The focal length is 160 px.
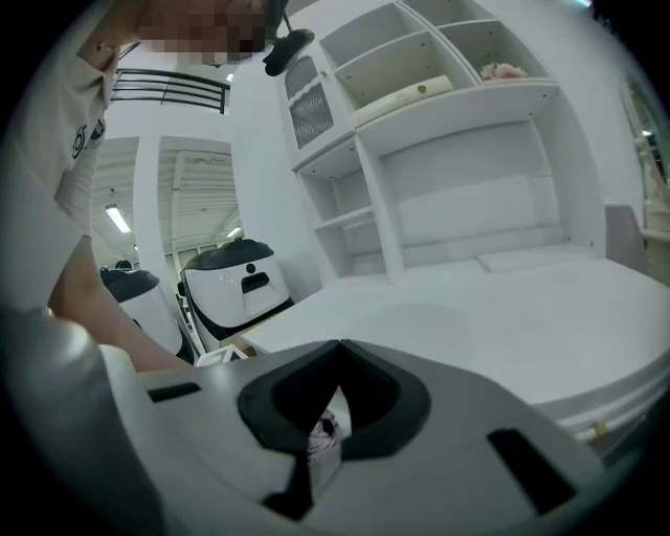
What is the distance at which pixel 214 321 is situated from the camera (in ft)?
2.101

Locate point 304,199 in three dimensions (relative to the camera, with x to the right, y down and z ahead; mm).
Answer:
(-133, -256, 579)

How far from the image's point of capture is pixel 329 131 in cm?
43.5

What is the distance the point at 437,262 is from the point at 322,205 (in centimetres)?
53.5

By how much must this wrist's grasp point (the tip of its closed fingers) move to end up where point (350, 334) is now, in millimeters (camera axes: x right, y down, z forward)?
(29, 77, 175)

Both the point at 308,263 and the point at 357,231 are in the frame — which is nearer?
the point at 357,231

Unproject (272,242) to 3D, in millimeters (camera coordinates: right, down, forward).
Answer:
(-522, -183, 1196)

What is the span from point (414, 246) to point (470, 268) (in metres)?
0.254

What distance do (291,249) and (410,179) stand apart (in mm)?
844

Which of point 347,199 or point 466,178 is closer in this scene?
point 466,178

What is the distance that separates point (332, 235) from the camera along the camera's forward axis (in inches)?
27.22

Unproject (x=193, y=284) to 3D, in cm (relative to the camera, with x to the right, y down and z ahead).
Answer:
(-71.0, 9.3, 60.9)

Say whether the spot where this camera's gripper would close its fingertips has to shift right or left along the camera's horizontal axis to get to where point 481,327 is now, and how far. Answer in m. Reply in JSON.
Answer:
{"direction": "right", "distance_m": 0.228}

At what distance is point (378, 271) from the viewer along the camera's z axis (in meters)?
0.653

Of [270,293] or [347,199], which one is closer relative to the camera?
[347,199]

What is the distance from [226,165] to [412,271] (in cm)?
291.9

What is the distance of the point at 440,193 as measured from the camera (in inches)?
20.43

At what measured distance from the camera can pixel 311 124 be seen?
46.3 centimetres

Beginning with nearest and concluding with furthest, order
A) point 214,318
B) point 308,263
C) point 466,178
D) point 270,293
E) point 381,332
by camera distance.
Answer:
point 381,332, point 466,178, point 214,318, point 270,293, point 308,263

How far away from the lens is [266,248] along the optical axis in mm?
893

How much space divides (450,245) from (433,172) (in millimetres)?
295

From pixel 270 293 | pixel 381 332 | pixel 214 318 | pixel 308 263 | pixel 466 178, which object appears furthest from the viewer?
pixel 308 263

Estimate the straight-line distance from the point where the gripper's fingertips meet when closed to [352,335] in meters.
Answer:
0.189

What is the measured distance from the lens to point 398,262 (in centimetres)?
53.7

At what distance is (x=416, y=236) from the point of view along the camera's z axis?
2.019 ft

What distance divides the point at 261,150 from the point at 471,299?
1536 mm

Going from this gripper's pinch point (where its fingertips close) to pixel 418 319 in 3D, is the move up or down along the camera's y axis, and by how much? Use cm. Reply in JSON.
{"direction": "down", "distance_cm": 4.9}
